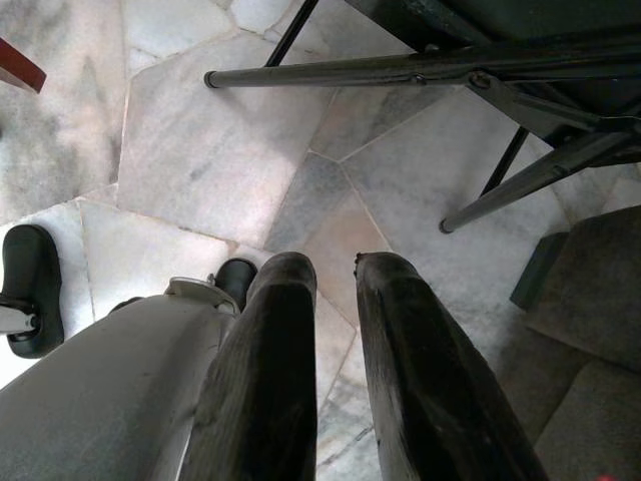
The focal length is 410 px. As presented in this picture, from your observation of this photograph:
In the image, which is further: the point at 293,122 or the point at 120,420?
the point at 293,122

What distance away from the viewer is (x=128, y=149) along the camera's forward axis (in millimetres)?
617

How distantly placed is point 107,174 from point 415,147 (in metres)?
0.49

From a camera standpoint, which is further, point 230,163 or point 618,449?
point 230,163

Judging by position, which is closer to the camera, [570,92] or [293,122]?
[570,92]

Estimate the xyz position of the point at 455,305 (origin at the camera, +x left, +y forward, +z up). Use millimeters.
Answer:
(-236, 688, -120)

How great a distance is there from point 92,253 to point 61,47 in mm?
313

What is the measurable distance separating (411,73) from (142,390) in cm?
27.3

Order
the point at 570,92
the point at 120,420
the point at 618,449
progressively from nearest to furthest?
the point at 120,420 → the point at 570,92 → the point at 618,449

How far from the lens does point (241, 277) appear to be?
616mm

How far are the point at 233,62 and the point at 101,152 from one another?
0.25 meters

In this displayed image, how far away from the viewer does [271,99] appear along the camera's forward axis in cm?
63.7

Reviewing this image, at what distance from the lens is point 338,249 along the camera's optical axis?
0.66 metres

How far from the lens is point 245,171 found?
25.21 inches

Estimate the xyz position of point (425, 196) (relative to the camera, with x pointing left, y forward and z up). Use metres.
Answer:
(-0.180, 0.674, 0.065)

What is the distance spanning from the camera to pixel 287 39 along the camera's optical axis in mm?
475

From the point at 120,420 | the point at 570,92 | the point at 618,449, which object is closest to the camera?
the point at 120,420

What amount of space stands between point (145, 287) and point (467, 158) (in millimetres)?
568

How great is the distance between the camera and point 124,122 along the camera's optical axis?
615mm

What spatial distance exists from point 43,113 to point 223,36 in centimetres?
29.5

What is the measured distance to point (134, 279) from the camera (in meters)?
0.62

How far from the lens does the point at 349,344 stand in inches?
26.32

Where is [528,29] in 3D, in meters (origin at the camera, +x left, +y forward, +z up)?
(-0.126, 0.237, 0.123)
